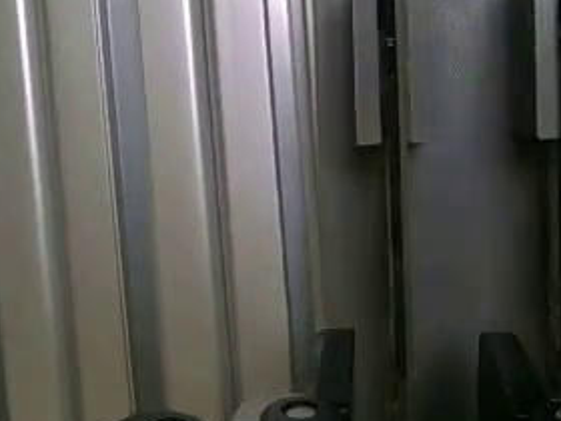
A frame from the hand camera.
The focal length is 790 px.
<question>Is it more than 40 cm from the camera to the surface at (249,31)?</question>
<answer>Nope</answer>
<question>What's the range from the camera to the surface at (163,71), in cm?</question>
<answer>19.2 cm</answer>
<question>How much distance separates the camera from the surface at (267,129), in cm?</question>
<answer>19.1 cm</answer>
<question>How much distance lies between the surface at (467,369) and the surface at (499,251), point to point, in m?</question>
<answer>0.029 m</answer>
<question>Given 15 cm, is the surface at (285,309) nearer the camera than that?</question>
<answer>Nope</answer>
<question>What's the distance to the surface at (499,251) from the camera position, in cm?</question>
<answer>18.0 cm</answer>
